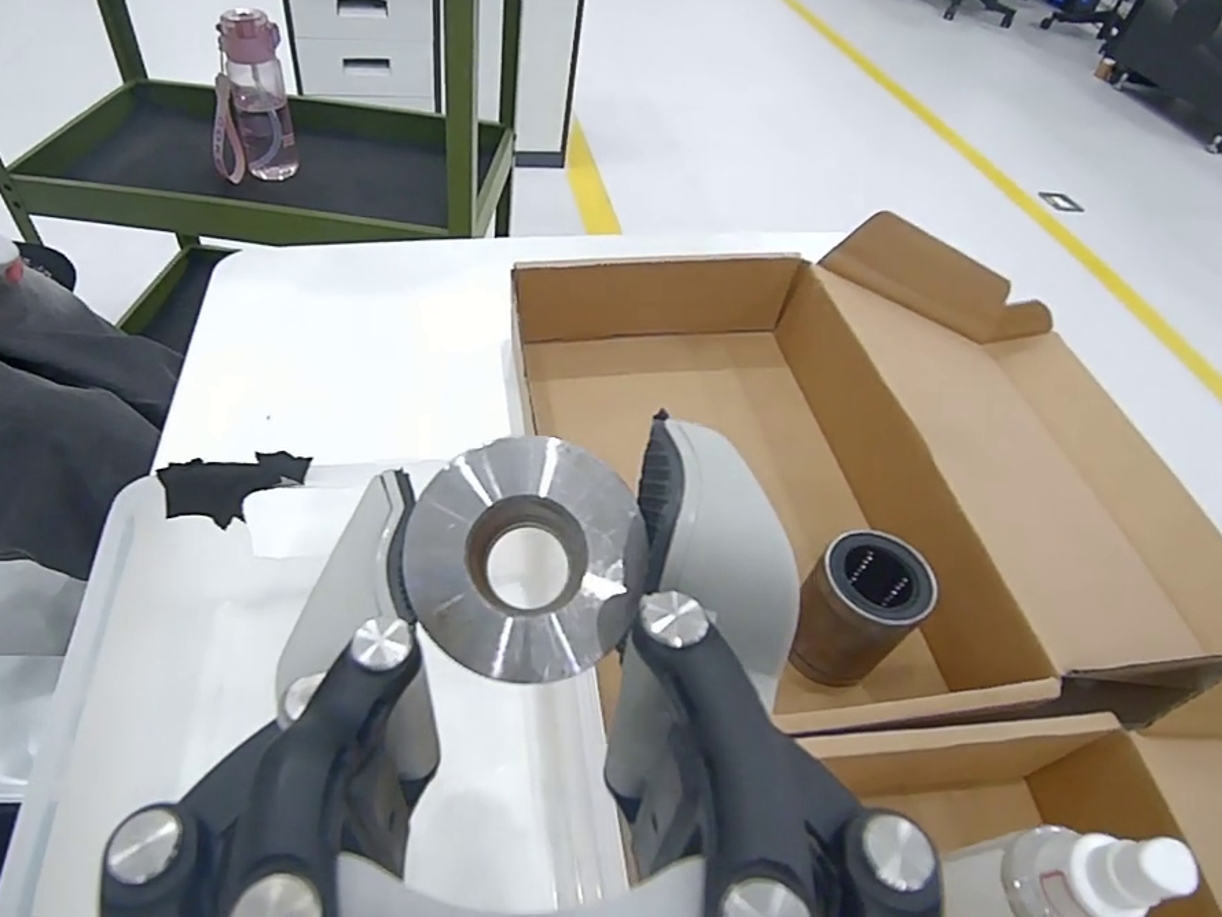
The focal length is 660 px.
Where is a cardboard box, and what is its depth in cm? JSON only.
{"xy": [863, 409], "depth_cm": 41.0}
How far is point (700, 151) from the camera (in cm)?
199.0
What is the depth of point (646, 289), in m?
0.473
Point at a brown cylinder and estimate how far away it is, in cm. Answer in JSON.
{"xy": [844, 605], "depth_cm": 29.4}
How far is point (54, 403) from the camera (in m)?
0.509
